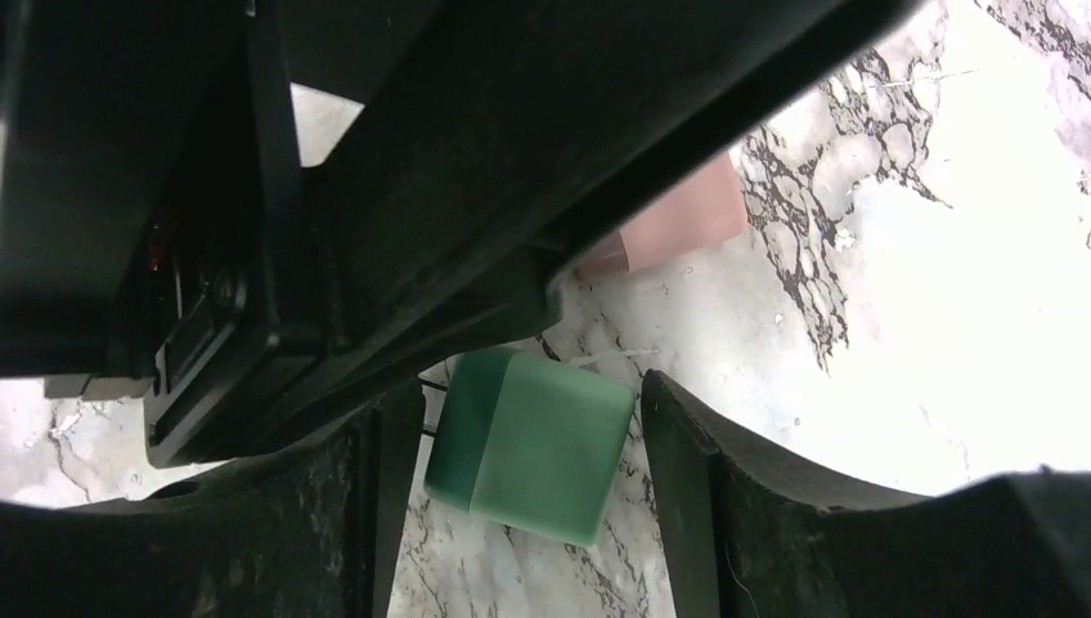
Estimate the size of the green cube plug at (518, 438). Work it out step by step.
True size ≈ 4.5 cm
Opposite edges: (440, 415), (617, 468)
Size in pixels = √((617 - 440)² + (468 - 415)²) = 185 px
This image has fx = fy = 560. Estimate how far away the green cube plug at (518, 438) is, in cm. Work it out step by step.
Distance from the camera = focal length · true size / size in pixels = 560 · 4.5 / 185 = 13.6 cm
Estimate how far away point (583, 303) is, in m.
0.16
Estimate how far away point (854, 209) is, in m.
0.16
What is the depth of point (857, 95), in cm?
15.9
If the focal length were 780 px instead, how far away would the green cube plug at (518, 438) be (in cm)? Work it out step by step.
Distance from the camera = focal length · true size / size in pixels = 780 · 4.5 / 185 = 19.0 cm
